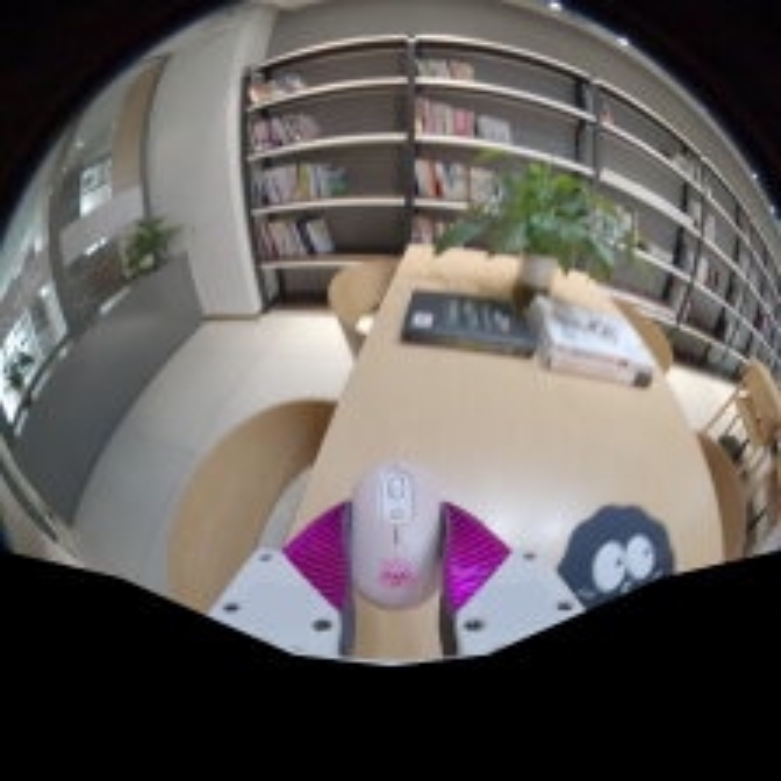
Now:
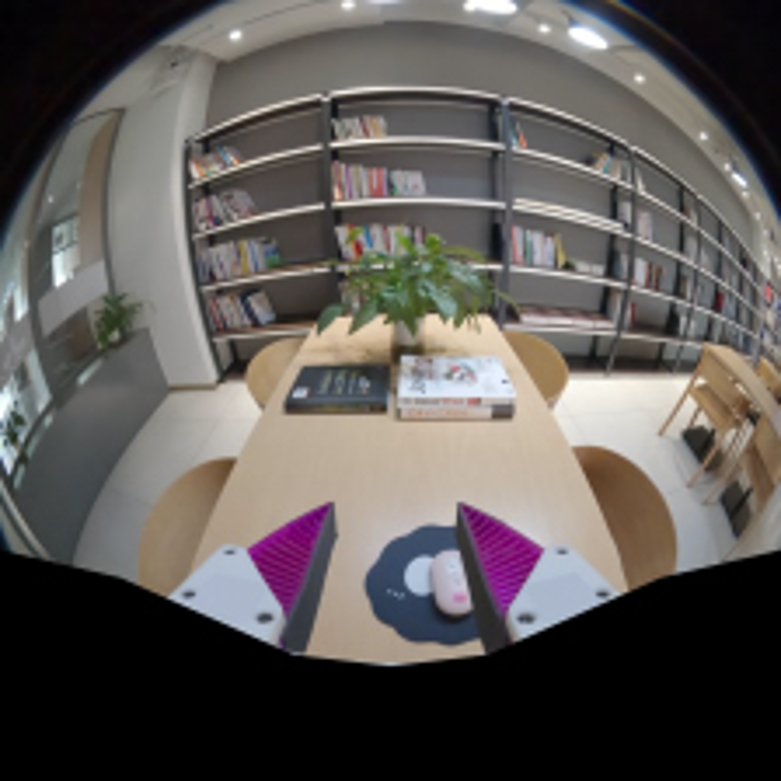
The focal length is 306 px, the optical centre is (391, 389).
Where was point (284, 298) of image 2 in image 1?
[345, 228]
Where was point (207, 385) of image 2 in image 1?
[249, 315]
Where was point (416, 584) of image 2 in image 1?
[605, 577]
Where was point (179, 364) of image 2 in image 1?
[219, 292]
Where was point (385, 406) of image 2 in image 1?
[532, 351]
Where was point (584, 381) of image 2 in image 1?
hidden
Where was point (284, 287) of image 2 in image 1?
[347, 217]
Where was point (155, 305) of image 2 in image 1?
[196, 228]
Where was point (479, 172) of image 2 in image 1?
[565, 137]
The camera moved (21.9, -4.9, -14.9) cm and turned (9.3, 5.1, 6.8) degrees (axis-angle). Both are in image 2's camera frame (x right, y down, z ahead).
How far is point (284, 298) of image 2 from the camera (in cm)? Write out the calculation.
Same point in image 1: (345, 228)
Lens distortion: too large to triangulate
Estimated depth ~ 226.7 cm
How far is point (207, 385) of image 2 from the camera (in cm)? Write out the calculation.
Same point in image 1: (249, 315)
Lens distortion: too large to triangulate
Estimated depth ~ 229.3 cm
